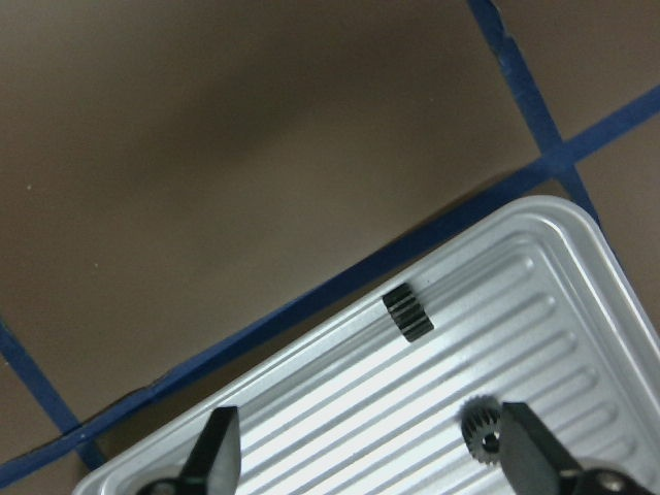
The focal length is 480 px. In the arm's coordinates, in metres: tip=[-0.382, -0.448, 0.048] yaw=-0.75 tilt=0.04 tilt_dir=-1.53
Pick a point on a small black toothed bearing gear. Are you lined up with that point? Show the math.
Small black toothed bearing gear: pixel (480, 413)
Where the gripper would land: (356, 365)
Offset right in the picture ≈ 0.053 m
Offset up in the picture ≈ -0.022 m
Picture right, in the arm's axes = (cos(yaw), sin(yaw)) = (cos(-0.75), sin(-0.75)) = (0.732, -0.682)
Picture up, in the arm's axes = (-sin(yaw), cos(yaw)) = (0.682, 0.732)
Move = offset right × picture right + offset up × picture up = 0.053 × (0.732, -0.682) + (-0.022) × (0.682, 0.732) = (0.024, -0.052) m
Target = tip + move = (-0.382, -0.448) + (0.024, -0.052) = (-0.358, -0.500) m
Distance to move = √(0.024² + (-0.052)²) = 0.057 m
Lined up (within 0.02 m)? 0.057 ≥ 0.02, so no
